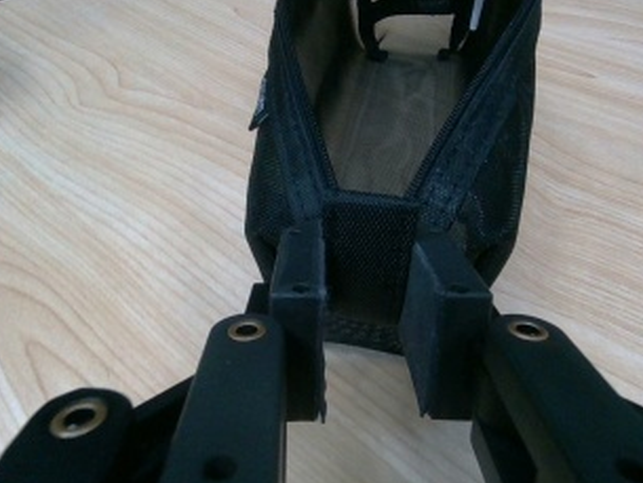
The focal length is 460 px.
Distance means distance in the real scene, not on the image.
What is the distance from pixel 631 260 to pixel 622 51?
0.161 metres

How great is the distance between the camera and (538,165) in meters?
0.208

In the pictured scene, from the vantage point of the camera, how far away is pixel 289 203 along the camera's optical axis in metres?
0.097

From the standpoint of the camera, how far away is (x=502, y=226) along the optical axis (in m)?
0.099

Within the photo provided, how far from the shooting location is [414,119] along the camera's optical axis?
0.756 feet

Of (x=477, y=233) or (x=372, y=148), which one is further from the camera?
(x=372, y=148)

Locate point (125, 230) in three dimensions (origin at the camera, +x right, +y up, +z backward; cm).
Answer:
(-8.4, 0.5, -19.6)

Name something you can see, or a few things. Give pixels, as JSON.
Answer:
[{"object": "black mesh pouch", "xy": [395, 123]}]

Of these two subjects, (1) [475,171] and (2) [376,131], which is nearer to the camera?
(1) [475,171]

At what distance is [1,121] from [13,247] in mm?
107

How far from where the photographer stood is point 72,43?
1.018ft

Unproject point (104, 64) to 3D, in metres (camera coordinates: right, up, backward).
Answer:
(-0.138, 0.113, -0.288)

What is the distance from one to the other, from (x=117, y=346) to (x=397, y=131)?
156 mm

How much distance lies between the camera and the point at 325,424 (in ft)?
0.460

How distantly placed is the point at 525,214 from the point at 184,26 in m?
0.259

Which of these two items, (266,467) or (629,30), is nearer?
(266,467)

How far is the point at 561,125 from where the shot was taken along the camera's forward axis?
225mm

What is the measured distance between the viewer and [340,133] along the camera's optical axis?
0.740 ft
